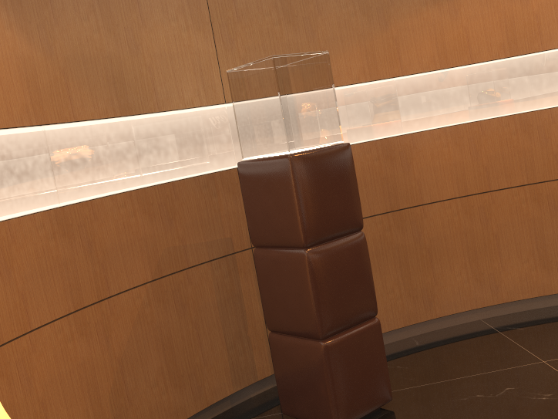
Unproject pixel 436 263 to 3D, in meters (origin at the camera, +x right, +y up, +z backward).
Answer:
(1.13, -0.39, -4.96)

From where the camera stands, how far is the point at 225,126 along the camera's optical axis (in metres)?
4.22

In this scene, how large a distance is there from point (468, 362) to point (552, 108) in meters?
1.93

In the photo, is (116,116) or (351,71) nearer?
(116,116)

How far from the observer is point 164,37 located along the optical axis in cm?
394

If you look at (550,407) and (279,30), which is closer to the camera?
(550,407)

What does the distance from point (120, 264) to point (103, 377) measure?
1.92 feet

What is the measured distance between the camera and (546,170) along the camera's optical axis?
4986 mm

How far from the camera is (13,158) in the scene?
3080 mm

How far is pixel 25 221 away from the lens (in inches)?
122

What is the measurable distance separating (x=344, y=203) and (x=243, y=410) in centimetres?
147

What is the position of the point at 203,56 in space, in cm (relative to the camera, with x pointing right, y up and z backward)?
(-46, 93, -413)

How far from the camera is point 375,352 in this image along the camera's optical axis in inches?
148

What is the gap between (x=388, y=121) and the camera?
15.8ft

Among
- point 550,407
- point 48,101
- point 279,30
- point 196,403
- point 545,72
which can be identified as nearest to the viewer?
point 48,101

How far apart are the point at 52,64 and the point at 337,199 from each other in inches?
62.9

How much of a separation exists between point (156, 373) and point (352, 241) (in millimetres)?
1294

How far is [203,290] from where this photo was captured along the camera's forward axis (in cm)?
406

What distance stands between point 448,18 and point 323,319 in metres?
2.50

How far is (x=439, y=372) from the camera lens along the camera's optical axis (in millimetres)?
4251

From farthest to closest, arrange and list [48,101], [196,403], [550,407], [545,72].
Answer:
1. [545,72]
2. [196,403]
3. [550,407]
4. [48,101]

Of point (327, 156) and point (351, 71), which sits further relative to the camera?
point (351, 71)

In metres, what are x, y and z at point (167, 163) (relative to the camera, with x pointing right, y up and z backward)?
(-0.64, 0.26, -3.92)
